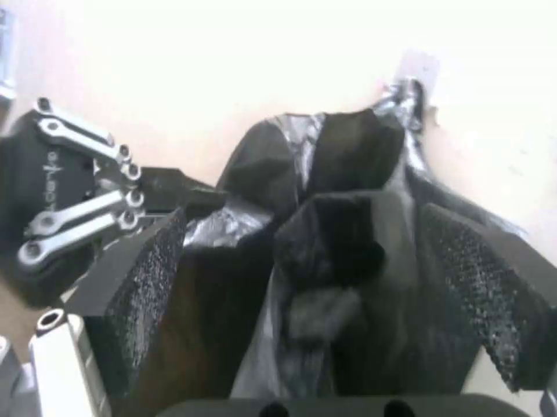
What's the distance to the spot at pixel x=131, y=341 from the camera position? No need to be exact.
Somewhere near 8 cm.
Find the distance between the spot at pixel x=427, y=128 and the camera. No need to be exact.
It's roughly 27 cm from the lens.
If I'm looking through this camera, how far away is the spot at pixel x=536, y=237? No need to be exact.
Close to 24 cm.
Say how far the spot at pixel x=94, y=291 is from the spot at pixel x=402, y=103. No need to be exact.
27 cm
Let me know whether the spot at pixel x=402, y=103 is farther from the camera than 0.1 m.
yes
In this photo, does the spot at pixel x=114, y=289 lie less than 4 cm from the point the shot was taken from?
no
